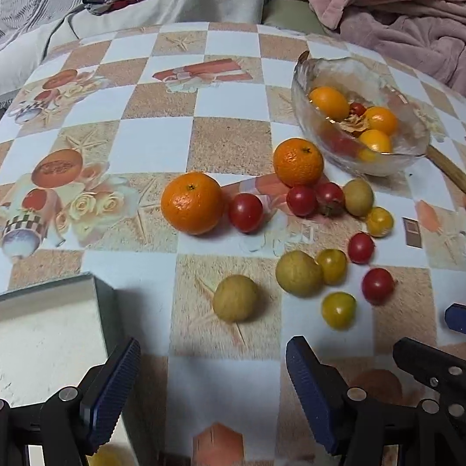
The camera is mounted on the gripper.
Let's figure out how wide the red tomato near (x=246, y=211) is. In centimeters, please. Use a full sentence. To grasp the red tomato near (x=246, y=211), the gripper must open about 2.2 cm.
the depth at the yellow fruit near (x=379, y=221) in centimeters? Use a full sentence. The depth of the yellow fruit near (x=379, y=221) is 15.9 cm.
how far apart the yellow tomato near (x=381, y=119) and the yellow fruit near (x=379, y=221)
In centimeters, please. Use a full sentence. The distance separating the yellow tomato near (x=381, y=119) and the yellow fruit near (x=379, y=221) is roughly 10.4 cm.
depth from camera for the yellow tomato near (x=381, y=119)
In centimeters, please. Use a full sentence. The yellow tomato near (x=381, y=119) appears at a camera distance of 17.3 cm.
